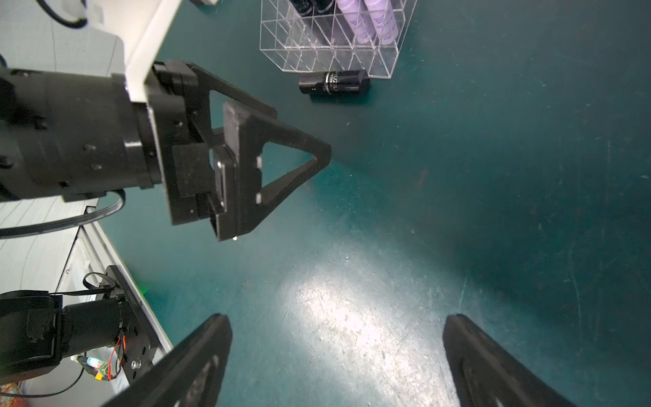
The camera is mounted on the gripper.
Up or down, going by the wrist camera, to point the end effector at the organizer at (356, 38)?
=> Up
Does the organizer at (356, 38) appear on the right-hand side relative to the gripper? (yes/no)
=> Yes
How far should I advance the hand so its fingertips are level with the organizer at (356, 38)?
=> 9 in
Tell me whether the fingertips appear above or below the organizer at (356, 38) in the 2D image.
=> Below
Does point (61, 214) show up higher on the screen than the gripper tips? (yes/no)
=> Yes
